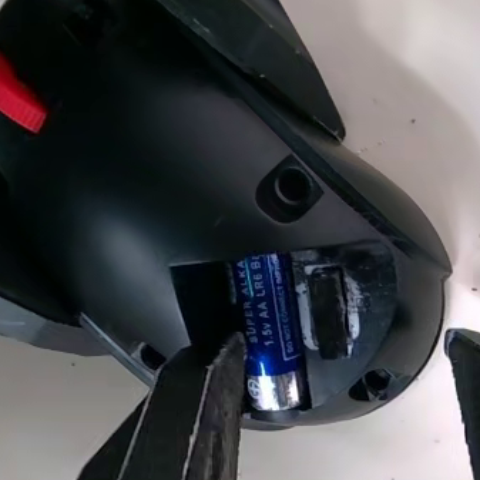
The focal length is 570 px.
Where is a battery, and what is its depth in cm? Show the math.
Pixel: (264, 279)
Edges: (246, 336), (299, 328)
Size in pixels = √((299 − 246)² + (336 − 328)²) = 54 px
Real size ≈ 1.0 cm
Distance = focal length × real size ÷ size in pixels = 570 × 1.0 ÷ 54 = 10.6 cm
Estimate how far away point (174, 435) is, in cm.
6.7
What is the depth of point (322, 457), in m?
0.134
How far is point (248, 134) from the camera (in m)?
0.090
